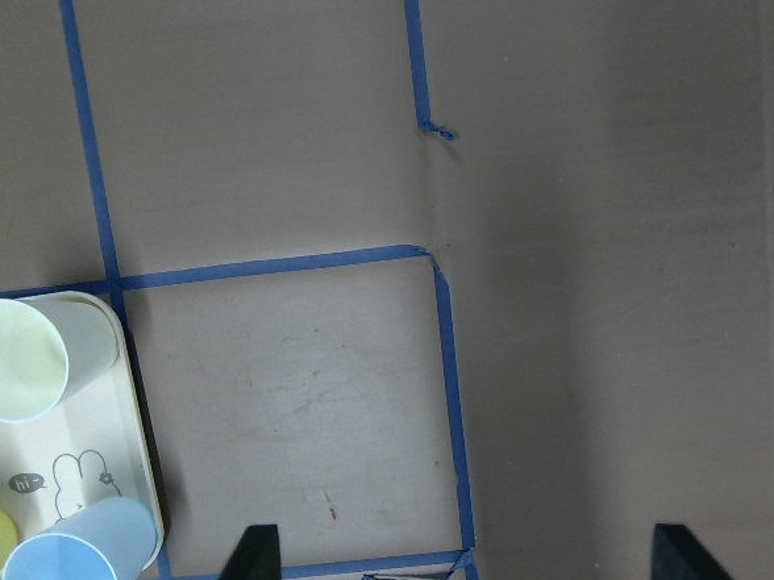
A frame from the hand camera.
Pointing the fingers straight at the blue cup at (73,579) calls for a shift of 26.9 cm left and 16.2 cm down.
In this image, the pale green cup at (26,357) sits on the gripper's left.
